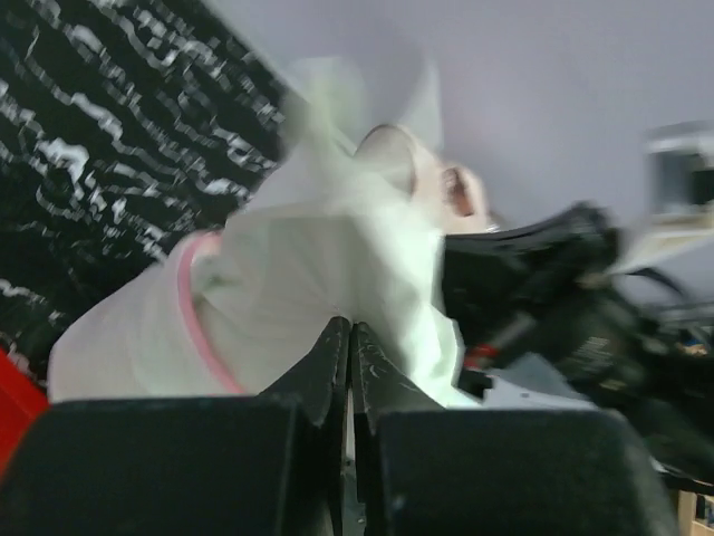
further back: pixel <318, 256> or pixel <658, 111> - Pixel <658, 111>.
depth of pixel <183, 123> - 47.2cm.
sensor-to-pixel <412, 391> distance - 8.5cm.
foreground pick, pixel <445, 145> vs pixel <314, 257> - Pixel <314, 257>.
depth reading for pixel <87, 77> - 42.6cm.
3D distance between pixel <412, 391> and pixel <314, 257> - 8.0cm.
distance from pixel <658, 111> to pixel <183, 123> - 50.5cm.
